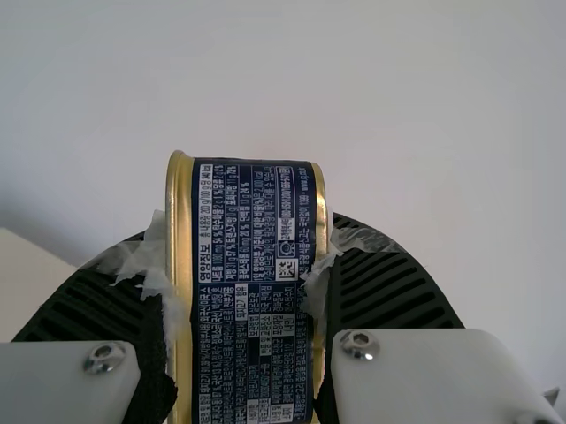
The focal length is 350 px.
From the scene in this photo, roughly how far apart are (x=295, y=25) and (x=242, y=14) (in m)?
0.07

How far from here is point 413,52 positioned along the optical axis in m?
0.45

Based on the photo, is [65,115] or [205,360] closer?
[205,360]

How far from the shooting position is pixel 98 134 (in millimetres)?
438

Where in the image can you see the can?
(254,291)

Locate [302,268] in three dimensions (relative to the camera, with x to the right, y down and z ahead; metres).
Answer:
(0.006, 0.019, 0.105)

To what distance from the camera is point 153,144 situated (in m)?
0.45

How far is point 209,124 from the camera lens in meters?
0.45

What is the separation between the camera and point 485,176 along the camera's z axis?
1.691 ft

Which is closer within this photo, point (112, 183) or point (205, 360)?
point (205, 360)

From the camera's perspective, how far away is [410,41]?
0.45 metres

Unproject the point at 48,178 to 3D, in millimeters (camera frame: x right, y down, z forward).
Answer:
(-307, -36, 446)

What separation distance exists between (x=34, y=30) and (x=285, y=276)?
46.4 centimetres

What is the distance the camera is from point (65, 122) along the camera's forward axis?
1.411 ft

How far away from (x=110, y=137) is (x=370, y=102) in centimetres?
34.4

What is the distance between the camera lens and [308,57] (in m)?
0.44

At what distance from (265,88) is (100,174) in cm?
24.5
